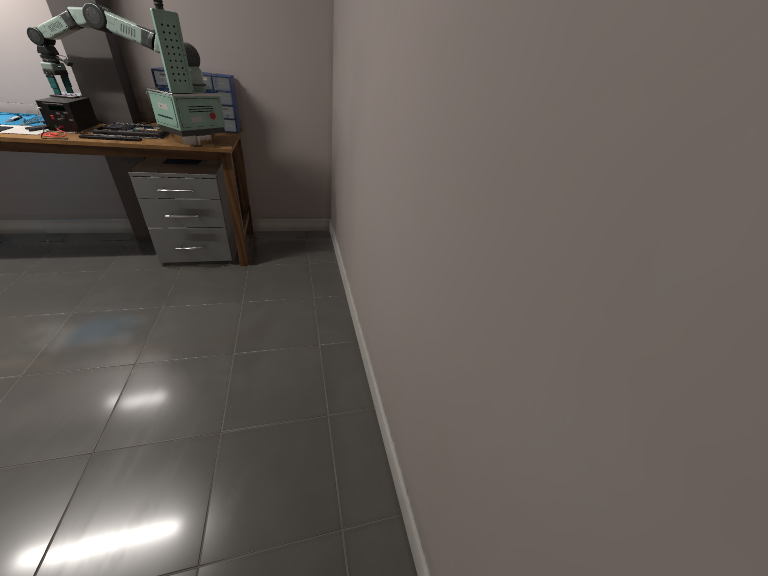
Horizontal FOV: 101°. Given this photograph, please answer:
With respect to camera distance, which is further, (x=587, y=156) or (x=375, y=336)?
(x=375, y=336)

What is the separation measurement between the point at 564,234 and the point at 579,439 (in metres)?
0.24

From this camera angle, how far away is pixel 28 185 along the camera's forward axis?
2033mm

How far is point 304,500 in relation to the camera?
105.1 centimetres

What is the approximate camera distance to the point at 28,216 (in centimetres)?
213.1

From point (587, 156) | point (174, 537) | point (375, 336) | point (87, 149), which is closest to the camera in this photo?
point (587, 156)

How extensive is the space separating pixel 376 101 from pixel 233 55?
1406 millimetres

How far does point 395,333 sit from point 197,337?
3.624 ft

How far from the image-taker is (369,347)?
4.803 feet

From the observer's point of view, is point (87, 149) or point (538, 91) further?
point (87, 149)

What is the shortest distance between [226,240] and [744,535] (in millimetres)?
2233

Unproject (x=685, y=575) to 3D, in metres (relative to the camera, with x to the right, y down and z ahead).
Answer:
(0.255, 0.243, 0.269)

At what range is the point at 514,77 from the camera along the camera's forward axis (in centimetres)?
43.5

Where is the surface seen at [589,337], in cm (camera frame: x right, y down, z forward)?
(22.3, 5.4, 34.5)

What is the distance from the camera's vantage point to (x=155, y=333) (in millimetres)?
1570

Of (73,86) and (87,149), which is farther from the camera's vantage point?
(73,86)

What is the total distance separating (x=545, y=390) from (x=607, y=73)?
0.36 m

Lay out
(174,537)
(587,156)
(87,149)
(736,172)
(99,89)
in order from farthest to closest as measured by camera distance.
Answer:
(99,89) → (87,149) → (174,537) → (587,156) → (736,172)

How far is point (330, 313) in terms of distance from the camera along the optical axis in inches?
72.20

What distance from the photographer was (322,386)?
1.42m

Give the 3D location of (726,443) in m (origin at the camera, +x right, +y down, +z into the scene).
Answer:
(0.256, 0.116, 0.237)

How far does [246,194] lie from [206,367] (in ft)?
4.55

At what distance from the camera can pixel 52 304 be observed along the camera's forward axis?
165.6cm
